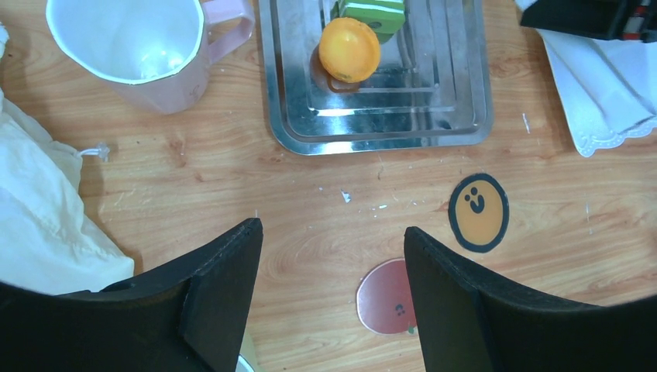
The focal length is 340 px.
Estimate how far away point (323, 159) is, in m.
0.34
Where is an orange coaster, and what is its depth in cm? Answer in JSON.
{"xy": [479, 211], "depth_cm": 38.9}
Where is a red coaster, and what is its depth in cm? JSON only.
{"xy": [383, 297], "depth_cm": 35.3}
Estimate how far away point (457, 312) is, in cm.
8.5
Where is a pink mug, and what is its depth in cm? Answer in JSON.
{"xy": [128, 39], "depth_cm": 27.0}
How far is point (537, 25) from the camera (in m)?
0.27
